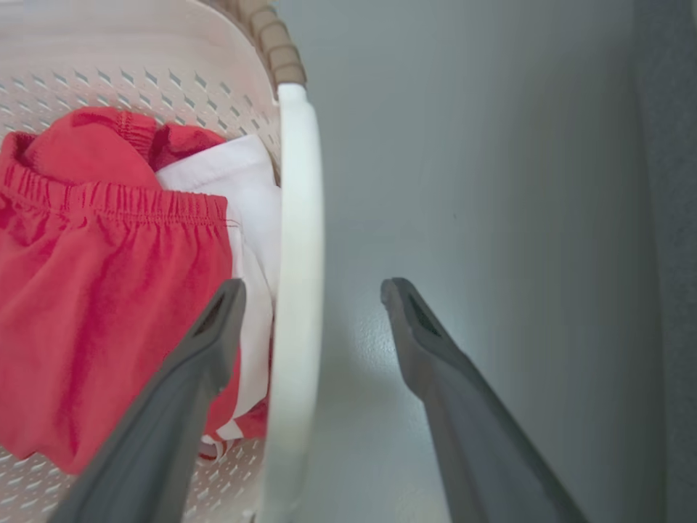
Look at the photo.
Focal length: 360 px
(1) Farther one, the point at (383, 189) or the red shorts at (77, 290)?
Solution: I'd go with the point at (383, 189).
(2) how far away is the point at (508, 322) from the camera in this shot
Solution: Depth: 21.9 centimeters.
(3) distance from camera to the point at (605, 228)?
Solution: It's about 22.9 centimeters away.
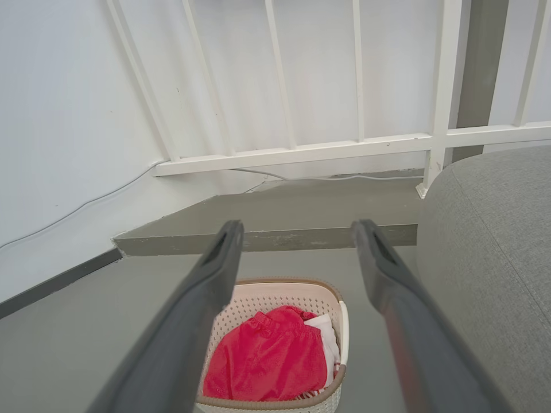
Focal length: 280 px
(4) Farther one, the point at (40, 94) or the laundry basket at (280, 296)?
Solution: I'd go with the point at (40, 94).
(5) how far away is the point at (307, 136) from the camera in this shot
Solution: Depth: 103.3 centimeters.
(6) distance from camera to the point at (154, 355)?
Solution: It's about 6.2 centimeters away.
